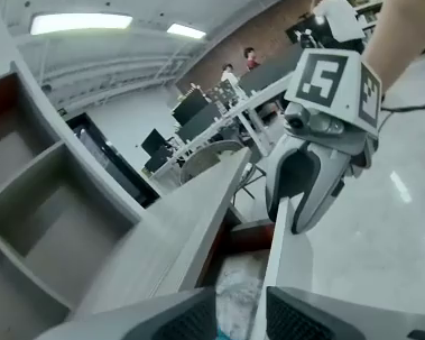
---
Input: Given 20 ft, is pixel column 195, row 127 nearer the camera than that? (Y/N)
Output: Y.
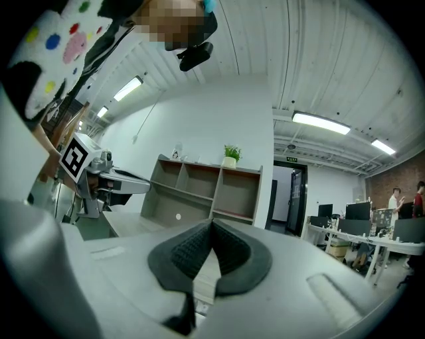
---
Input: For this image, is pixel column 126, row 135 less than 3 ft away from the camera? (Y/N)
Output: N.
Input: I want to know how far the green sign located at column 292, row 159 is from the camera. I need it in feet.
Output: 7.6
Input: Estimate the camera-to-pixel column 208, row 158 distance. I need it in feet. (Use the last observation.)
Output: 2.8
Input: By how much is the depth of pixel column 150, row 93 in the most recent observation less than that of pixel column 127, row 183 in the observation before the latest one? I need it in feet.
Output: 4.9
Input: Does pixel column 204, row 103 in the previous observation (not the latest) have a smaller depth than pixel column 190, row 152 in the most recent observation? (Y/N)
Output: N.
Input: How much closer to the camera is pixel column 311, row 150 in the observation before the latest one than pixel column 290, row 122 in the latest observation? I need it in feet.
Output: 4.9
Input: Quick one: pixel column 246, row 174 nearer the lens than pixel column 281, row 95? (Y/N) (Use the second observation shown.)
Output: Y.
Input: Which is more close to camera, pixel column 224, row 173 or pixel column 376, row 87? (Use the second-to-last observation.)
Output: pixel column 376, row 87
